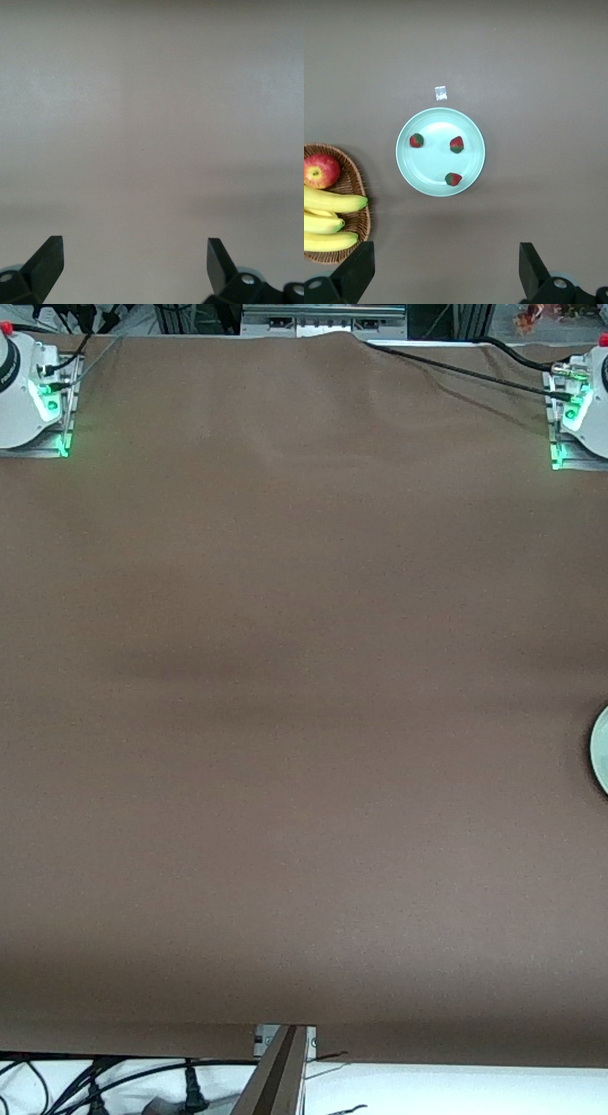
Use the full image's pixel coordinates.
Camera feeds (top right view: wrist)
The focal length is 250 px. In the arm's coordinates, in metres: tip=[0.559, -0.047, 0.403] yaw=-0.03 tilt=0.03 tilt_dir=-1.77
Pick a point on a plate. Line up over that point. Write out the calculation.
Plate: at (432, 165)
Going straight down, the gripper lands at: (459, 161)
Gap right in the image ≈ -0.061 m
Gap up in the image ≈ -0.008 m
Image right, in the arm's axes = (cos(yaw), sin(yaw)) = (cos(-0.03), sin(-0.03)) = (1.000, -0.030)
Image up, in the arm's axes = (-sin(yaw), cos(yaw)) = (0.030, 1.000)
Move = gap right × image right + gap up × image up = -0.061 × (1.000, -0.030) + (-0.008) × (0.030, 1.000) = (-0.061, -0.006) m
Goal = tip + move = (0.559, -0.047) + (-0.061, -0.006) = (0.498, -0.053) m
Length of the move = √((-0.061)² + (-0.006)²) = 0.061 m
Lined up already (within 0.02 m)? 0.061 ≥ 0.02, so no
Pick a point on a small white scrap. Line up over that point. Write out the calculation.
Small white scrap: at (441, 93)
Going straight down, the gripper lands at: (459, 161)
Gap right in the image ≈ -0.038 m
Gap up in the image ≈ 0.155 m
Image right, in the arm's axes = (cos(yaw), sin(yaw)) = (cos(-0.03), sin(-0.03)) = (1.000, -0.030)
Image up, in the arm's axes = (-sin(yaw), cos(yaw)) = (0.030, 1.000)
Move = gap right × image right + gap up × image up = -0.038 × (1.000, -0.030) + 0.155 × (0.030, 1.000) = (-0.033, 0.156) m
Goal = tip + move = (0.559, -0.047) + (-0.033, 0.156) = (0.526, 0.109) m
Length of the move = √((-0.033)² + 0.156²) = 0.159 m
Lined up already (within 0.02 m)? 0.159 ≥ 0.02, so no
